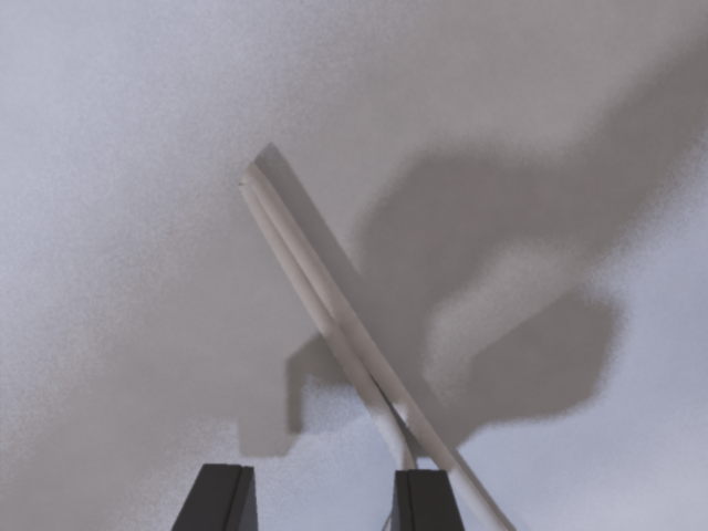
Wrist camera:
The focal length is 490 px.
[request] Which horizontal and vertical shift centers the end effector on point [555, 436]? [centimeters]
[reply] Roughly 5.8 cm right and 0.2 cm up.
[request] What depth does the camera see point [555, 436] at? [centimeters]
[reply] Its depth is about 12.4 cm.
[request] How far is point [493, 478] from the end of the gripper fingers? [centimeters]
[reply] Around 4.8 cm to point [493, 478].
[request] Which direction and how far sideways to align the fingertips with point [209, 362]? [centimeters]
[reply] Roughly 2.7 cm left for point [209, 362].
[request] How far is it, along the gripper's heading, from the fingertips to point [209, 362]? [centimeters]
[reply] Roughly 1.7 cm.
